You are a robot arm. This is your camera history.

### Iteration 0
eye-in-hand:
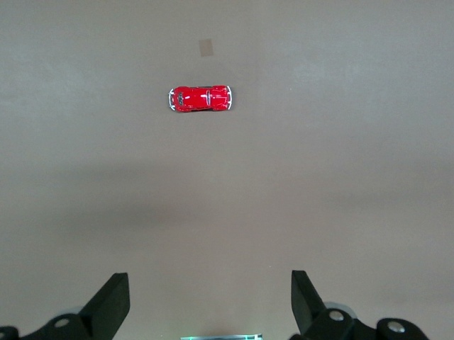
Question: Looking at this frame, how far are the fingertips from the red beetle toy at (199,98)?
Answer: The red beetle toy at (199,98) is 0.391 metres away.


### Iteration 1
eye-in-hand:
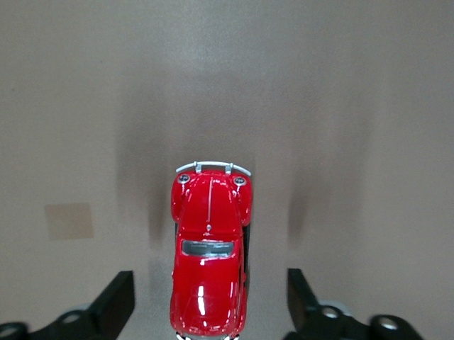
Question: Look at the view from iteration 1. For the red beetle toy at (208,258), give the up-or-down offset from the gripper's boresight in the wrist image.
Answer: Moving 0.022 metres up aligns it.

